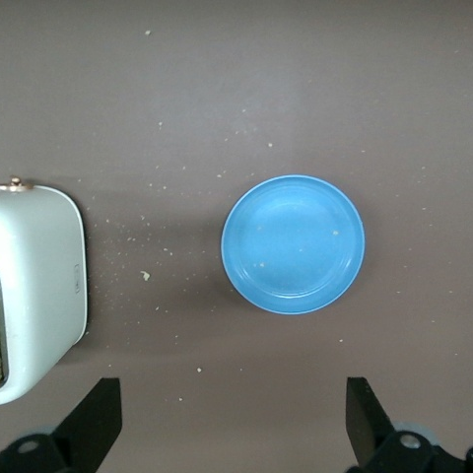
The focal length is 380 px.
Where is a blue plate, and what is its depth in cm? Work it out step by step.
Location: (292, 240)
Endpoints: (222, 244), (364, 244)
Size in pixels = 364 - 222 = 142 px
Physical size ≈ 19.8 cm
Distance from the camera = focal length · physical size / size in pixels = 380 · 19.8 / 142 = 53.0 cm
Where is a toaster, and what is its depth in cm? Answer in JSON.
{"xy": [16, 231], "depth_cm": 37.7}
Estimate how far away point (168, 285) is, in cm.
55.3
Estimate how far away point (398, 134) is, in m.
0.53
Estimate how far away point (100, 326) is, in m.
0.56
